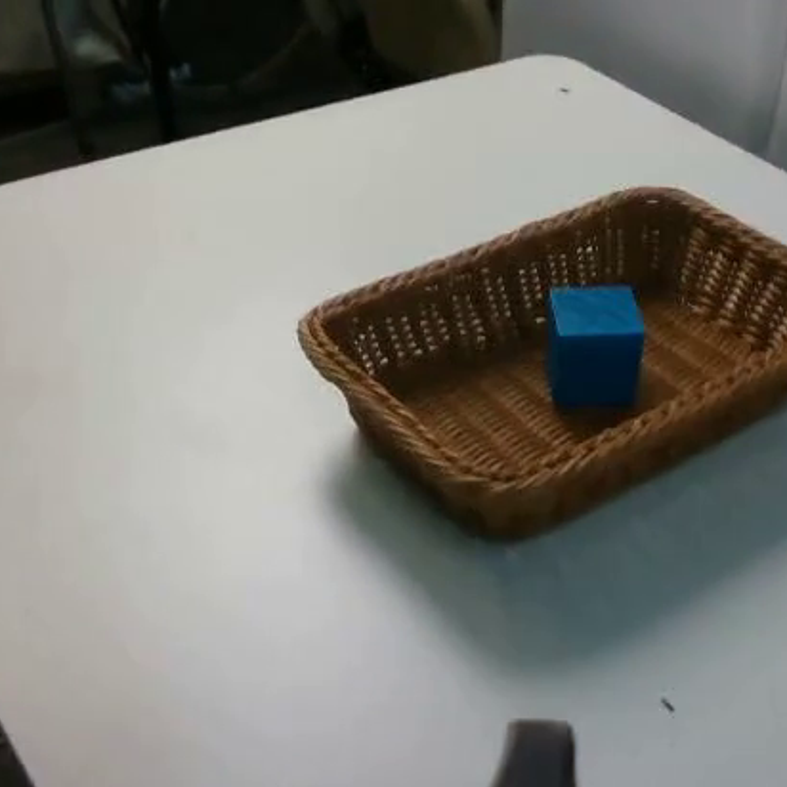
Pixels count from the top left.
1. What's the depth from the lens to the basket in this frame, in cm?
54.6
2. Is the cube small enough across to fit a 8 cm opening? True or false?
True
